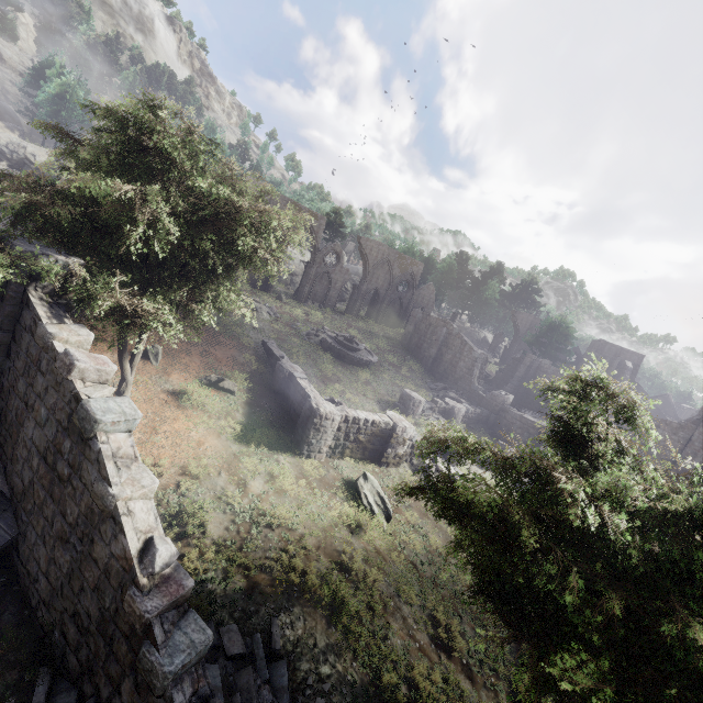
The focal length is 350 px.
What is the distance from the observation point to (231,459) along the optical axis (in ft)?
45.0

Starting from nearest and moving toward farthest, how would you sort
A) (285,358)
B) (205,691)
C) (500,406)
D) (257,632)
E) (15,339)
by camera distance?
(205,691) < (15,339) < (257,632) < (285,358) < (500,406)

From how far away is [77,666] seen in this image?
21.2 feet

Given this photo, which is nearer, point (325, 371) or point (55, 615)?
point (55, 615)

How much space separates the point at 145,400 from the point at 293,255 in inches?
1692

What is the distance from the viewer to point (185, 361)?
1798 cm

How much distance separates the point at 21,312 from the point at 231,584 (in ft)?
28.3

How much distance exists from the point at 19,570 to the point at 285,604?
20.2ft

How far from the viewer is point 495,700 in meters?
10.1

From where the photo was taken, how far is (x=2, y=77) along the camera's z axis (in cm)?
5734

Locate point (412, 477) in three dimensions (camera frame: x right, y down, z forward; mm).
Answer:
(3190, 6580, 18391)

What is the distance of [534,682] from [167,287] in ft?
39.2

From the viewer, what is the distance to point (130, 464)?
266 inches

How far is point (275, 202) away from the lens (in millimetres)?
34844

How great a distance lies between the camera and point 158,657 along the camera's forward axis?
17.8 feet

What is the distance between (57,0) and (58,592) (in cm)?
10487

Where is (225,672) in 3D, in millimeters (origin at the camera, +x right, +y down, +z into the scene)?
(-2692, 6877, 7523)

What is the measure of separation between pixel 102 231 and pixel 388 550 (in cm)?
1431

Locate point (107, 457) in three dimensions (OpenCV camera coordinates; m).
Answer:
(-4.44, 1.93, 6.39)

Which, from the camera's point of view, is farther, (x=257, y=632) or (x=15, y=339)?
(x=257, y=632)

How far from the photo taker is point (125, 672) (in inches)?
229

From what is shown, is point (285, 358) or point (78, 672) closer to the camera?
point (78, 672)

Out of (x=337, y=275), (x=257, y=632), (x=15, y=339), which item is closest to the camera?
(x=15, y=339)
